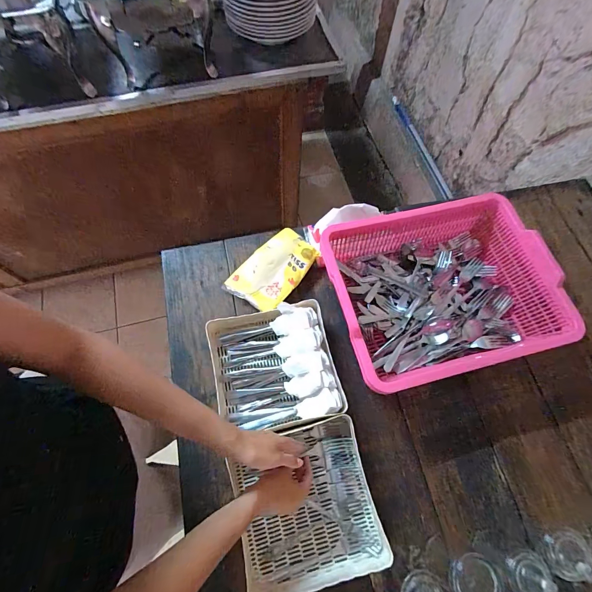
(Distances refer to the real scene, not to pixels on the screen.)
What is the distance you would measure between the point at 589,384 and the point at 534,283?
0.25 metres

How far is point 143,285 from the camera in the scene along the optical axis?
1.38 metres

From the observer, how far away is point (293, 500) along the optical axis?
1.480ft

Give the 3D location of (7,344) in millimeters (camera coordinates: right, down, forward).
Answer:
(-237, 40, 263)

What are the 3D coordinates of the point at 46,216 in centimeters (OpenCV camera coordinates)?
(-71.9, -23.0, 92.7)

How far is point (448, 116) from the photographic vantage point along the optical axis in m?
1.34

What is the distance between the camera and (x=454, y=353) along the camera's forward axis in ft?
1.93

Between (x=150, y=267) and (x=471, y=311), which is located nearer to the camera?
(x=471, y=311)

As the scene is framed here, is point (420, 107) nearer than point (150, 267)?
No

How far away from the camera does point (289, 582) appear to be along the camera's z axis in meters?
0.48

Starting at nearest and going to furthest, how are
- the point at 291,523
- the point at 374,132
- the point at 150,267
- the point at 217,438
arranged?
the point at 217,438 → the point at 291,523 → the point at 150,267 → the point at 374,132

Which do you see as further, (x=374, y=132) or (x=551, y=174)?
(x=374, y=132)

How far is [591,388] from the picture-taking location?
0.63 metres

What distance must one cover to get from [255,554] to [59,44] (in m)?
1.00

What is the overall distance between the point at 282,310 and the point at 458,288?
0.36 meters

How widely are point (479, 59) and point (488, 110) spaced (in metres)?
0.18

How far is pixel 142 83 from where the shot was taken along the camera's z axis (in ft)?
2.46

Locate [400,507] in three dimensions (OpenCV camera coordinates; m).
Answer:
(0.173, 0.350, 0.527)

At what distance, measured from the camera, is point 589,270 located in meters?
0.75

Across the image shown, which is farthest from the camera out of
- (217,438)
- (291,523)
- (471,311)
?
(471,311)

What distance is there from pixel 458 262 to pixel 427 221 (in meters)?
0.11

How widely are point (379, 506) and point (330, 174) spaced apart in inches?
60.61

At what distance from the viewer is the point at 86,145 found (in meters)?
0.82
